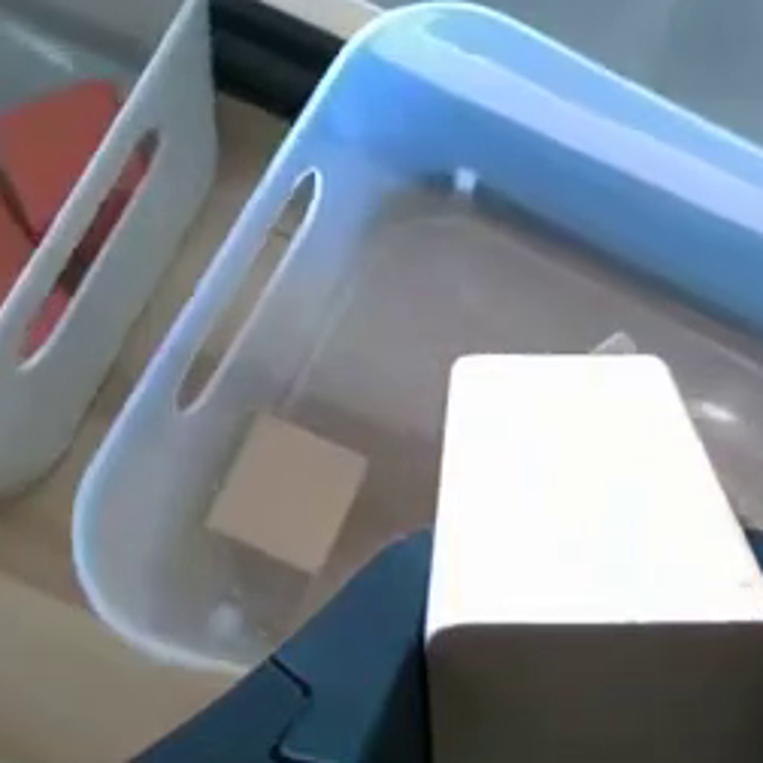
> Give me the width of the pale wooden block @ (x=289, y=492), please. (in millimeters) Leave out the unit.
32
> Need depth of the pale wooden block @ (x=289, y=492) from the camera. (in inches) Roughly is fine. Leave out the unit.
10
